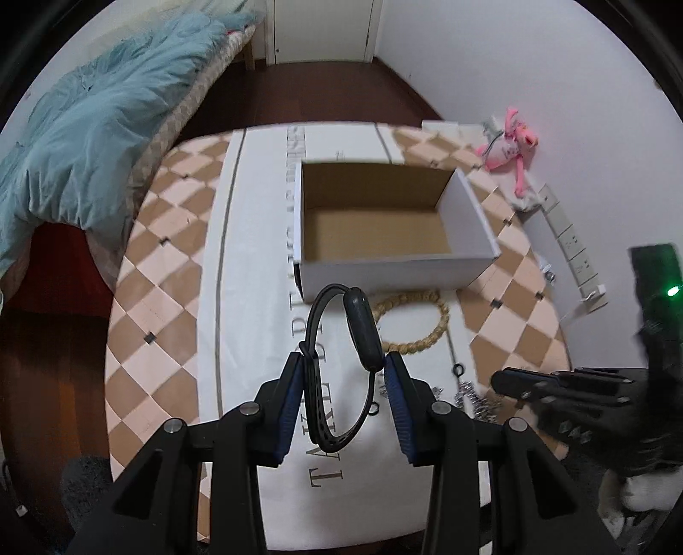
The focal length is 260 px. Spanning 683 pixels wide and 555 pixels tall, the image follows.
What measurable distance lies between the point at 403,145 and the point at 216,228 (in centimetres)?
31.4

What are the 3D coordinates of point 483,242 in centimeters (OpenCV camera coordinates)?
(13.7, -4.6, 22.7)

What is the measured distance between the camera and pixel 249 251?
26.9cm

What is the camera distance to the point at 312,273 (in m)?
0.20

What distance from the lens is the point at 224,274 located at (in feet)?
0.83

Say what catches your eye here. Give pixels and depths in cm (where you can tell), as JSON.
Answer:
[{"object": "pink toy", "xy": [508, 145], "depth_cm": 66.5}, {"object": "power strip", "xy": [572, 243]}, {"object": "wooden bead bracelet", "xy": [429, 340]}, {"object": "black wristband", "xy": [363, 329], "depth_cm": 11.1}, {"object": "open white box", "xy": [397, 273], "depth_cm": 22.0}]

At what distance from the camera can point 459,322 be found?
10.04 inches

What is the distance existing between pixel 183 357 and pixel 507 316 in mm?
353

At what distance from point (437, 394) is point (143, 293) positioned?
0.33 meters

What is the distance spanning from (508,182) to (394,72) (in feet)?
4.83

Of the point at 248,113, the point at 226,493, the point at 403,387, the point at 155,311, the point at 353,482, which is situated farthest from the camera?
the point at 248,113

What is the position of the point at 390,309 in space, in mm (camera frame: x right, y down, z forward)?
(47, 19, 255)

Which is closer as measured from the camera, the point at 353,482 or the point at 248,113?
the point at 353,482

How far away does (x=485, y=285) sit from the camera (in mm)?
277

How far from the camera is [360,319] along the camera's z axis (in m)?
0.11

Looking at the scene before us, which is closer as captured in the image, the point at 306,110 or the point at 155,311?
the point at 155,311

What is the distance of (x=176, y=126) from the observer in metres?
0.43

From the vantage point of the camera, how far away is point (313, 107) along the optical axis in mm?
1212
